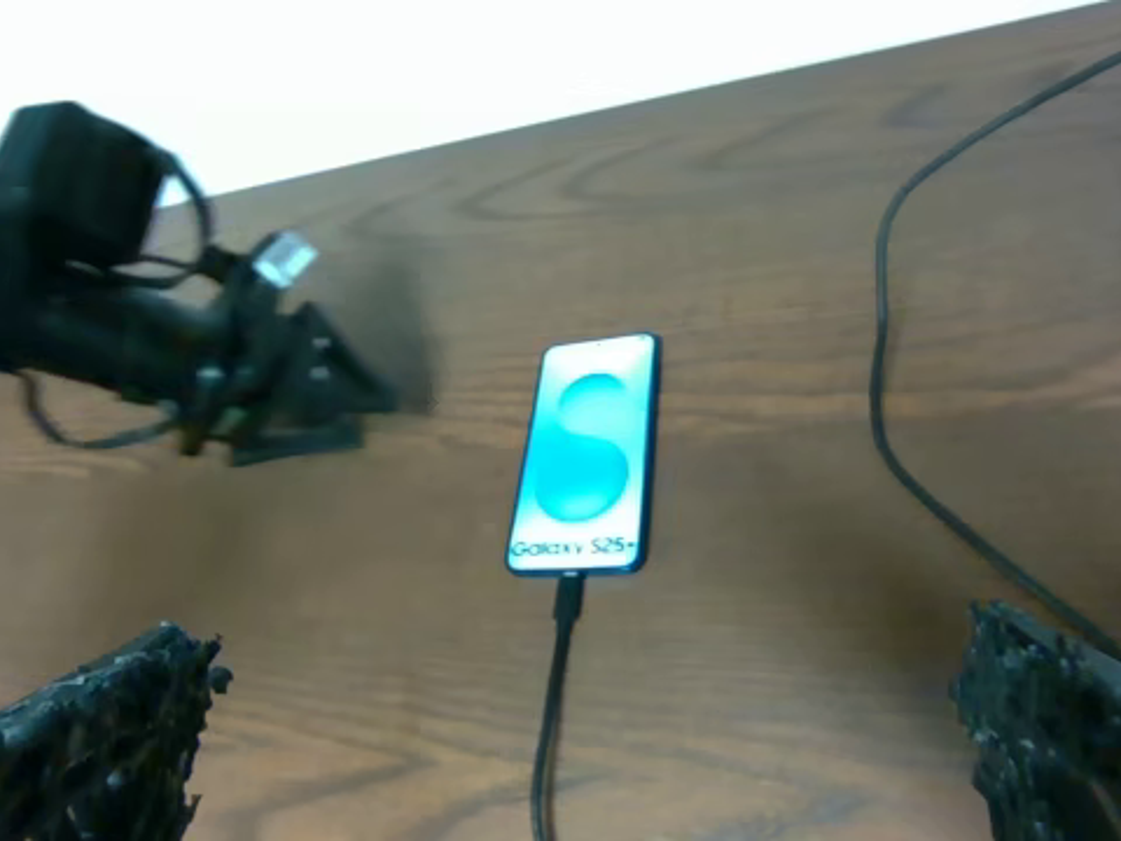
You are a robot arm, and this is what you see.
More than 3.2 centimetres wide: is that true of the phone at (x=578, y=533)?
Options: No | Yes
Yes

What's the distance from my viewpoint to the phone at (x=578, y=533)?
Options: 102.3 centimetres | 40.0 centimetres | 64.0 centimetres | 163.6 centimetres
40.0 centimetres

